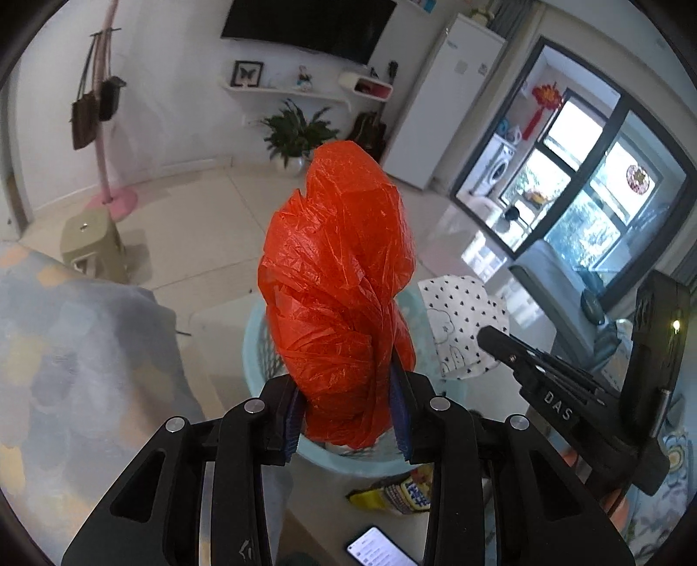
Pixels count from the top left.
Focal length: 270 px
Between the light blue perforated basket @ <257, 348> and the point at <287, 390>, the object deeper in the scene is the light blue perforated basket @ <257, 348>.
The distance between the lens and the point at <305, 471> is 37 cm.
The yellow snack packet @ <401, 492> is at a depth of 30 cm.
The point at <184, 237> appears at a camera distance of 106 cm.
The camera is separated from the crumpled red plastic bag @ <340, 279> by 9 cm.
